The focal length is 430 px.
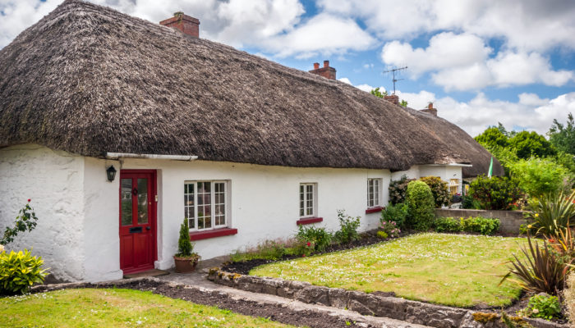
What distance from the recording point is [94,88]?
313 inches

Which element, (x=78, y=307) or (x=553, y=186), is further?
(x=553, y=186)

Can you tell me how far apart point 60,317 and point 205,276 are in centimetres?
331

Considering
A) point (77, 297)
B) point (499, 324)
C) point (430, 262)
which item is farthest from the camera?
point (430, 262)

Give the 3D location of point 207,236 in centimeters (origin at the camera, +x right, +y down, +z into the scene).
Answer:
(-177, 161, 960)

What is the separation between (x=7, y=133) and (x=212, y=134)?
154 inches

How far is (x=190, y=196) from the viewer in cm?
970

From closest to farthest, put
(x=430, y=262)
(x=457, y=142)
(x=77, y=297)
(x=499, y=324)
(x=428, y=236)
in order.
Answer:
(x=499, y=324) < (x=77, y=297) < (x=430, y=262) < (x=428, y=236) < (x=457, y=142)

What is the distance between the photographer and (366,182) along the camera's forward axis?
597 inches

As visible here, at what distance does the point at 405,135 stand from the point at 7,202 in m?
14.3

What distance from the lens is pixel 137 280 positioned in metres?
7.94

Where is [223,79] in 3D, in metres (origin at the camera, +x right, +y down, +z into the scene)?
(-1.70, -2.25, 11.59)

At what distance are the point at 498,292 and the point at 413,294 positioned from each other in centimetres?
135

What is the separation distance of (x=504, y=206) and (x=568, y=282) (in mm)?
11260

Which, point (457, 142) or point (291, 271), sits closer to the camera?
point (291, 271)

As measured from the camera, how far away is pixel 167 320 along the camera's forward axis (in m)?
5.61

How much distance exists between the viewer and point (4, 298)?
20.6 ft

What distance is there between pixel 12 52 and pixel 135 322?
317 inches

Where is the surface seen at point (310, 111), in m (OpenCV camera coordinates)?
(0.72, -1.68, 13.77)

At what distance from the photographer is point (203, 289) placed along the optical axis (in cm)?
736

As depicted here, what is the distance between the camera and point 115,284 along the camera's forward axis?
770 cm

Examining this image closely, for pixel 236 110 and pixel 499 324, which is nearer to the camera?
pixel 499 324

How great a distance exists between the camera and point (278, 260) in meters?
10.2
